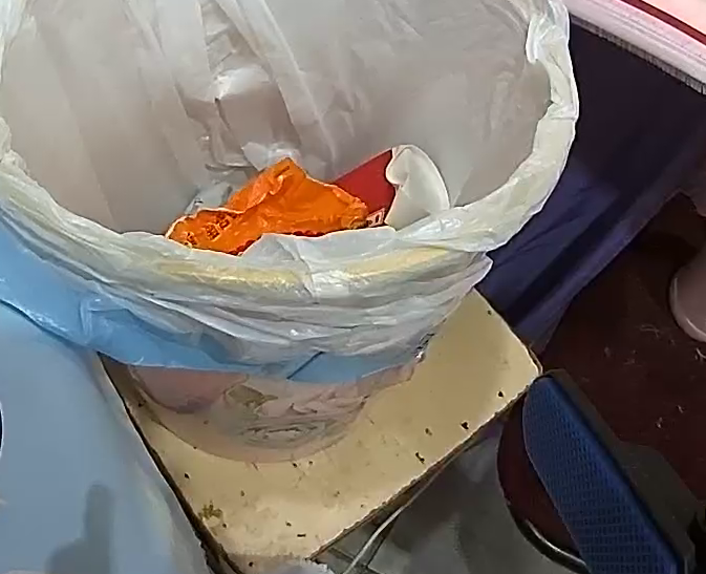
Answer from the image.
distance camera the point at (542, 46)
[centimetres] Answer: approx. 25.5 centimetres
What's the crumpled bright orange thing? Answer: It looks like an empty plastic wrapper.
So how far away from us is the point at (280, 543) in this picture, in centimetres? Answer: approx. 38.4 centimetres
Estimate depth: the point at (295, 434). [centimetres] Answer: approx. 36.8 centimetres
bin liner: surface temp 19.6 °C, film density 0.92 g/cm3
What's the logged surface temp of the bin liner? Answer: The bin liner's surface temp is logged as 19.6 °C.
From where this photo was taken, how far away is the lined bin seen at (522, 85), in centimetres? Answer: approx. 26.8 centimetres
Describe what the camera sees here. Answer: A bin lined with a whitish plastic bag holds a few bits of trash, including an orange wrapper, and stands on a worn cream-colored board with a blue surface to the left and a dark floor to the right.
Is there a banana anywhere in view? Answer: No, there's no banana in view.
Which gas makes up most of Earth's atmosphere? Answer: Nitrogen makes up most of it, at about 78 percent.
